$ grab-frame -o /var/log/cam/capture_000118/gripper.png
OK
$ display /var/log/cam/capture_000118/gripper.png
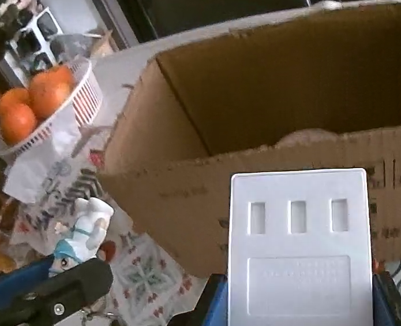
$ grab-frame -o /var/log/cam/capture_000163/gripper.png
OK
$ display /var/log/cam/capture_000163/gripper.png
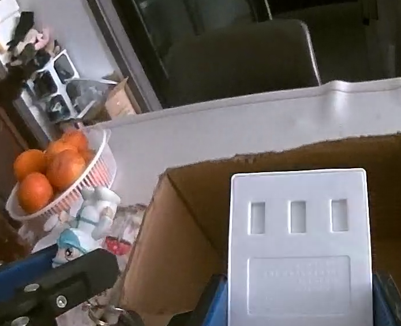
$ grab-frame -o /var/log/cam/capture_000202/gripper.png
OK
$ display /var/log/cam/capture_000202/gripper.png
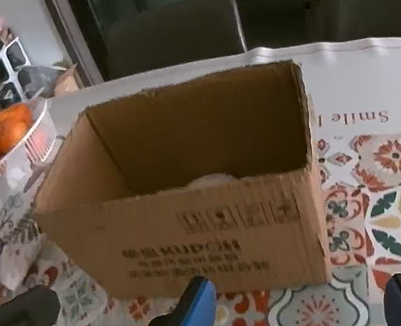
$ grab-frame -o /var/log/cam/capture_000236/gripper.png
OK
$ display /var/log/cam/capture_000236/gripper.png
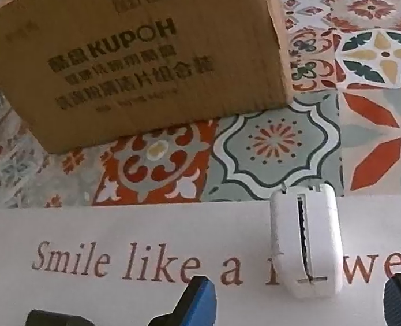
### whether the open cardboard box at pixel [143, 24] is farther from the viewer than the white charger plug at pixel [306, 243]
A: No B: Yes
B

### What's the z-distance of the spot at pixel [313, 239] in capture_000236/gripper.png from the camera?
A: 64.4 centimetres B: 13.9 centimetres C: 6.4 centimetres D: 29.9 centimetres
B

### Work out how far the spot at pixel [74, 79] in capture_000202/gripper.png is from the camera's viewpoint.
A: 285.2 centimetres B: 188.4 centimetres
B

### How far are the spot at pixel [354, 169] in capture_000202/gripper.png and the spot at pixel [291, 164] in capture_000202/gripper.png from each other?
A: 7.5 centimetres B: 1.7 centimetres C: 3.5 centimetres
A

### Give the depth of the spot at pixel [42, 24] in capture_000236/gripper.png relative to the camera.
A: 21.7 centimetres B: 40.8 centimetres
A

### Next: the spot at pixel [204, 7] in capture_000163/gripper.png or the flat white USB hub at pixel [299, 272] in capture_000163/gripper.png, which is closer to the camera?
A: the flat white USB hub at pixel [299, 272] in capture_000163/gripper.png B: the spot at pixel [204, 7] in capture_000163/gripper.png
A

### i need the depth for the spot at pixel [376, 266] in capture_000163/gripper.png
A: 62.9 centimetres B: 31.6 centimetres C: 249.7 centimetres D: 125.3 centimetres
B

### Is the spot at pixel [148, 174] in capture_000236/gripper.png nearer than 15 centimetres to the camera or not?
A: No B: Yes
A

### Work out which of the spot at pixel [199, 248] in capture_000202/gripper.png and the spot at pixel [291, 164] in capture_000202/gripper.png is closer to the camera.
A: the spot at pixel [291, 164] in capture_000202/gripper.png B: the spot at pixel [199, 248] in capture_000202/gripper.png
B

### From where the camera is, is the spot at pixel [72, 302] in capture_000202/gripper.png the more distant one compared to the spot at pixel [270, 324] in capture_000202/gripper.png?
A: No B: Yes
B

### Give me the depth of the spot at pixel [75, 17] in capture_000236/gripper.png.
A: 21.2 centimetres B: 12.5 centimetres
A

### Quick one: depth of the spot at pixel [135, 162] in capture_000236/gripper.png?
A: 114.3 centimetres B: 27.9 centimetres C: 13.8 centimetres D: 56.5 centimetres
B

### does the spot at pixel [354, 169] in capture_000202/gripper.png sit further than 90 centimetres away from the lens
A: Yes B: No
B

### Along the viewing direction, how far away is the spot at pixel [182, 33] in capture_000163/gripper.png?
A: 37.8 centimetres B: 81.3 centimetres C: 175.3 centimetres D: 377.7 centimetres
C

